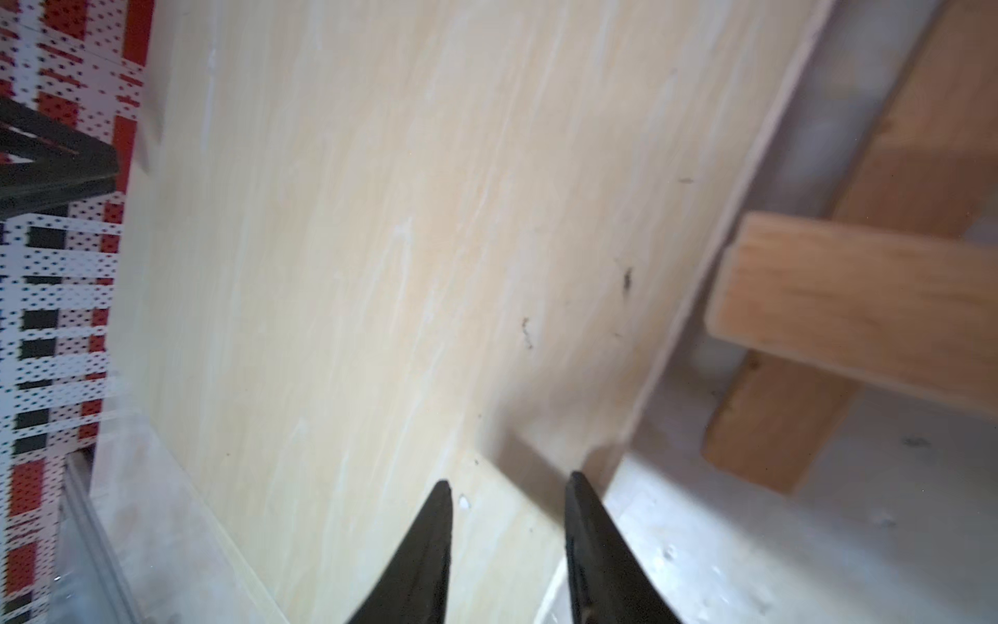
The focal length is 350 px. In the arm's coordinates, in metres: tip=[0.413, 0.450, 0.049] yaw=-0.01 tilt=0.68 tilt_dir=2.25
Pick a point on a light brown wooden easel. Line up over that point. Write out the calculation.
Light brown wooden easel: at (843, 303)
Spot straight below the gripper: (521, 488)
Error right in the picture ≈ 0.066 m
Error up in the picture ≈ 0.050 m
Picture right, in the arm's axes = (cos(yaw), sin(yaw)) = (cos(-0.01), sin(-0.01)) = (1.000, -0.010)
Picture up, in the arm's axes = (-sin(yaw), cos(yaw)) = (0.010, 1.000)
Move = error right * picture right + error up * picture up = 0.066 * (1.000, -0.010) + 0.050 * (0.010, 1.000) = (0.067, 0.049) m
Target = tip + move = (0.413, 0.450) + (0.067, 0.049) = (0.480, 0.499) m
Distance to move = sqrt(0.067^2 + 0.049^2) = 0.083 m
Lined up before moving (within 0.02 m)? 0.083 >= 0.02, so no
